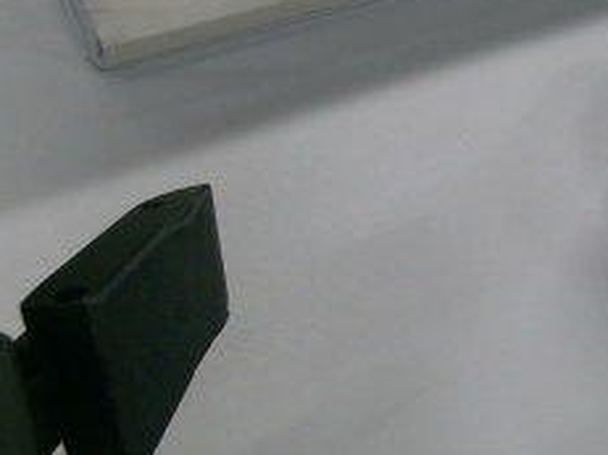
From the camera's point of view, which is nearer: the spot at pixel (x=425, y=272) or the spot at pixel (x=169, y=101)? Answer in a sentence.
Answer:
Measured from the camera, the closer of the spot at pixel (x=425, y=272) and the spot at pixel (x=169, y=101) is the spot at pixel (x=425, y=272).
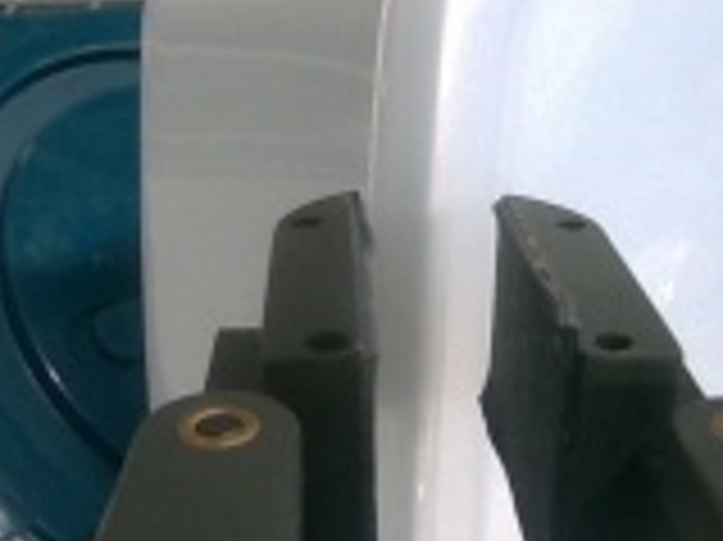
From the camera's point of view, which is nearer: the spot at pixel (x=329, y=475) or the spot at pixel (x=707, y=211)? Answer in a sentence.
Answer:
Measured from the camera, the closer of the spot at pixel (x=329, y=475) and the spot at pixel (x=707, y=211) is the spot at pixel (x=329, y=475).
